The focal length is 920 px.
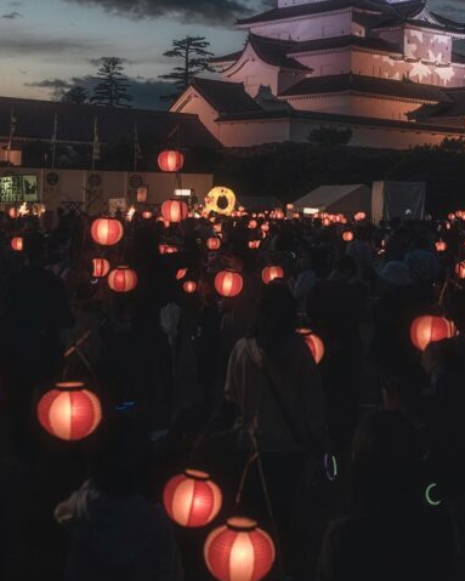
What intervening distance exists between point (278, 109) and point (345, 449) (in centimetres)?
4244

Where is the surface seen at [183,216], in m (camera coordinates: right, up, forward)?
(-0.82, 1.25, 15.45)

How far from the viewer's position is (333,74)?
52.5 meters

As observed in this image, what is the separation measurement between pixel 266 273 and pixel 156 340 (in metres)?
3.54

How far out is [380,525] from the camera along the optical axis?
2.78 metres

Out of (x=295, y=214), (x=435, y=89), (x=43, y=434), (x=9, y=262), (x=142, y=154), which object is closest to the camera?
(x=43, y=434)

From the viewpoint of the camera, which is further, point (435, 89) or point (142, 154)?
point (435, 89)

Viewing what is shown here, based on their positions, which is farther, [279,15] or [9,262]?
[279,15]

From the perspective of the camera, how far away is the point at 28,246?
675 centimetres

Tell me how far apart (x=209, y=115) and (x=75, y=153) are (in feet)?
32.3

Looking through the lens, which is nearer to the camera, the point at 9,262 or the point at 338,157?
the point at 9,262

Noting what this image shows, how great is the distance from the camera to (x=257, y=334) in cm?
473

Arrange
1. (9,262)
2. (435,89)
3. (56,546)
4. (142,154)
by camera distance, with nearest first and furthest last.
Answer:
(56,546), (9,262), (142,154), (435,89)

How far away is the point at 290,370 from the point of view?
4.73m

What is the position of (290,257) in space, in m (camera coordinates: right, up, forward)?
(0.81, 0.46, 12.77)

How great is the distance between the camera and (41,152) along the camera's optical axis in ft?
136

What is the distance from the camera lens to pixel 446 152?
39.5m

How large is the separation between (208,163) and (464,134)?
16552mm

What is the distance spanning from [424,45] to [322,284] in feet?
173

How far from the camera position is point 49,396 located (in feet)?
16.4

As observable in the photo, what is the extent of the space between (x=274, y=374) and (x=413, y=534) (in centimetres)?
198

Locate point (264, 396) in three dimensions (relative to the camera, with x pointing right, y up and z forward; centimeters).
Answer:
(16, -54, 474)

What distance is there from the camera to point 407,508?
2799mm
